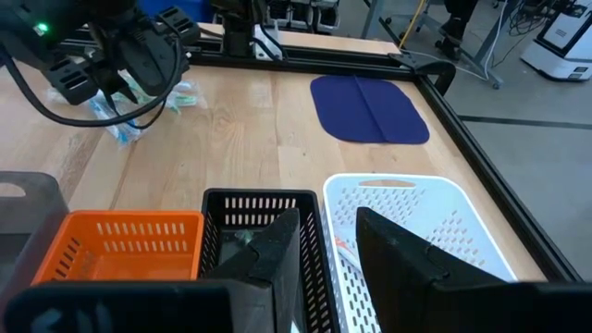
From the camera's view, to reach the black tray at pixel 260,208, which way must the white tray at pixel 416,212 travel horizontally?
Left.

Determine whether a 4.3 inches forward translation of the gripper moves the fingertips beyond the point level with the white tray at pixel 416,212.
No.

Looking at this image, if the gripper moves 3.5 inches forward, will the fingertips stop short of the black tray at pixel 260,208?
Yes.

